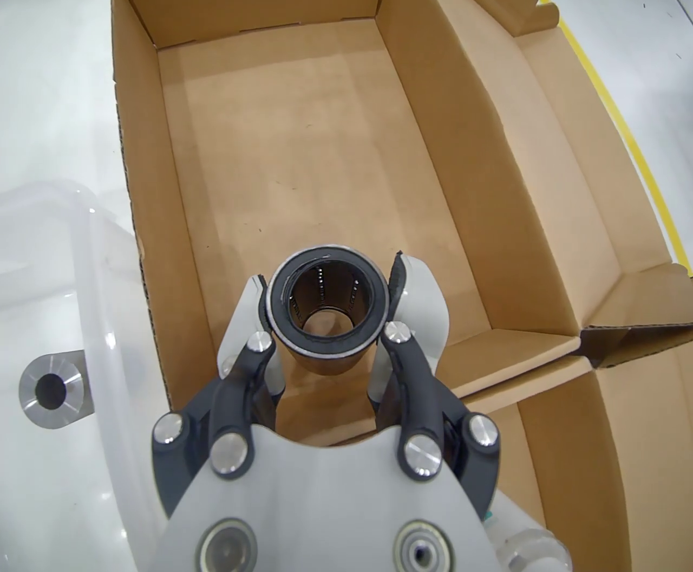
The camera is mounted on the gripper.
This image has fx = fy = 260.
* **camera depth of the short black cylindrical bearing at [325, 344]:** 9.8 cm
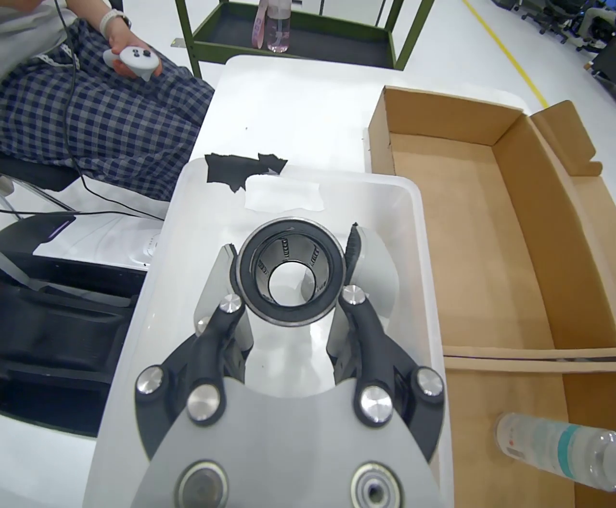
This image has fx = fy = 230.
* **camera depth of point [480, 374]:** 21.6 cm
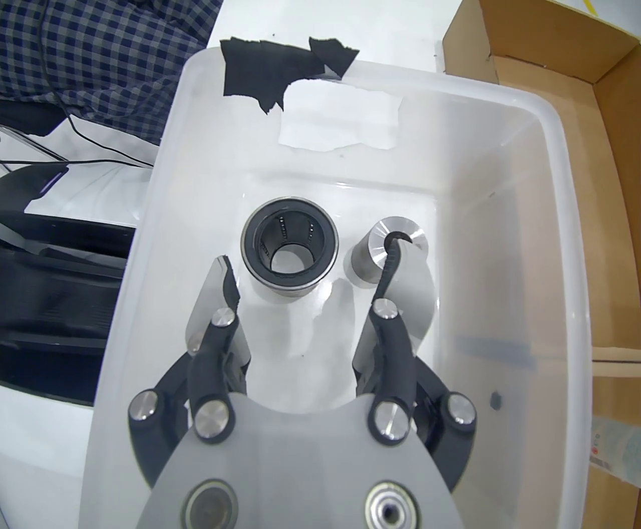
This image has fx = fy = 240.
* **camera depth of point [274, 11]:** 25.6 cm
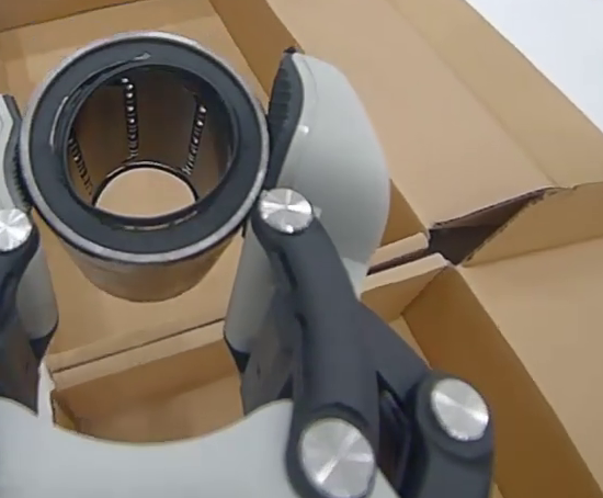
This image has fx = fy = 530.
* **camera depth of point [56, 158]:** 9.6 cm
